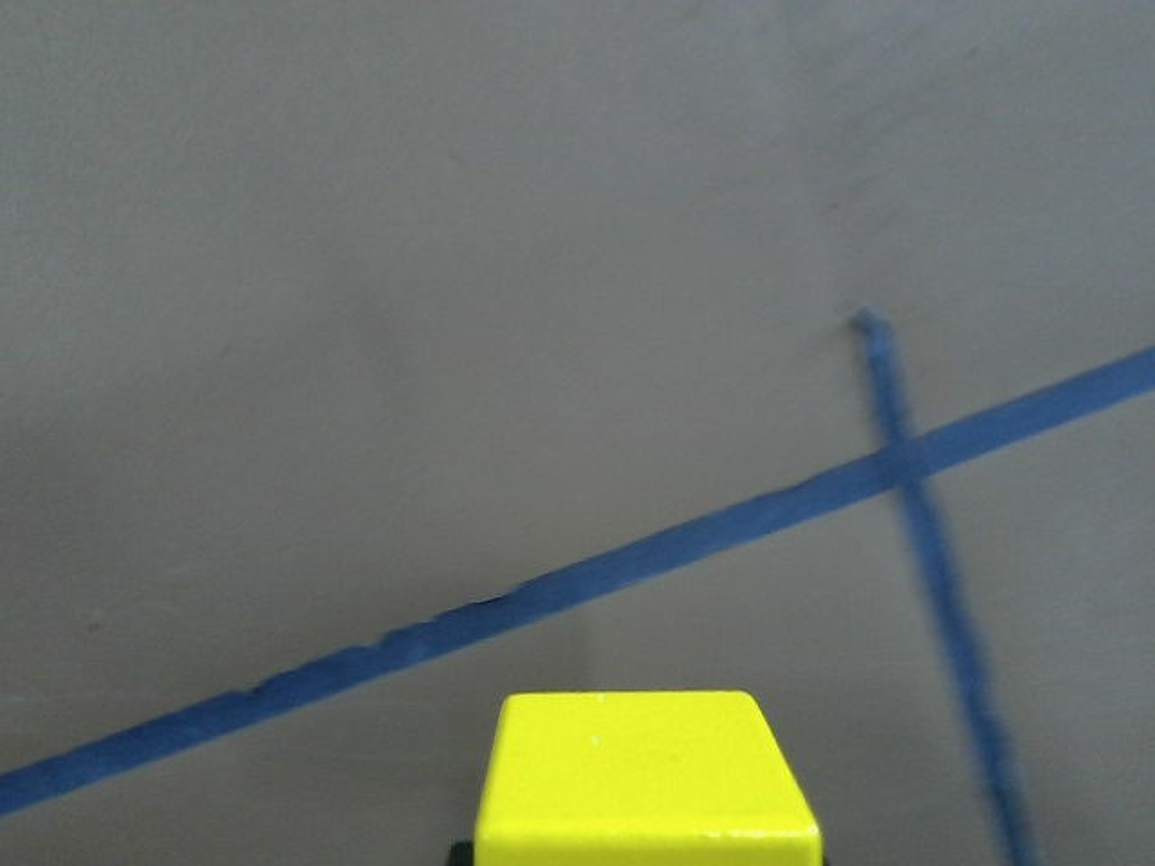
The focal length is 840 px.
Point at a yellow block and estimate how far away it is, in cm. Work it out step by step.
Position in the image: (603, 776)
Opposite edges: (488, 778), (793, 778)
Size in pixels = 793 − 488 = 305 px
Real size ≈ 4.8 cm
Depth = focal length × real size ÷ size in pixels = 840 × 4.8 ÷ 305 = 13.2 cm
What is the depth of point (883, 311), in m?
0.199
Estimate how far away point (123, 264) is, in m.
0.196
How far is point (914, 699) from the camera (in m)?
0.203
